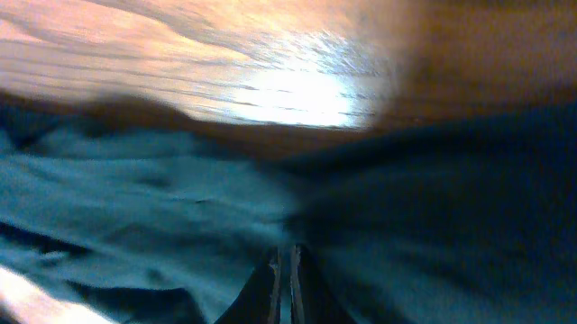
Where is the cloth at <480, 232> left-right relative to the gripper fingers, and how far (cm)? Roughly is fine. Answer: Something like 6 cm to the right.
